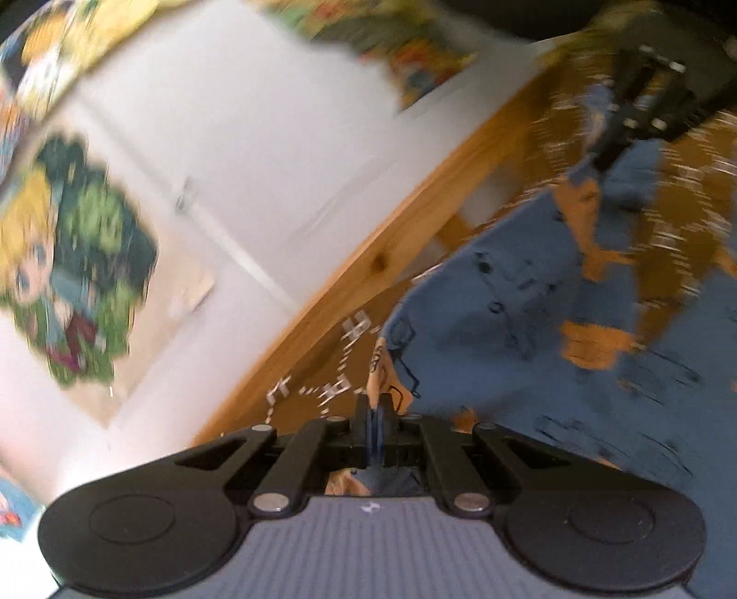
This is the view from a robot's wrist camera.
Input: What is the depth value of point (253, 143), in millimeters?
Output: Around 394 mm
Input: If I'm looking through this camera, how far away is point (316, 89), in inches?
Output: Around 16.2 in
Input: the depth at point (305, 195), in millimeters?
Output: Around 433 mm
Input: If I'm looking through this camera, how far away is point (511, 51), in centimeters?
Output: Around 51.6 cm
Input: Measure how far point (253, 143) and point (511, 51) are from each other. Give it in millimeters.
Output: Around 577 mm
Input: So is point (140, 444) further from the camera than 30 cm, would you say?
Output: Yes
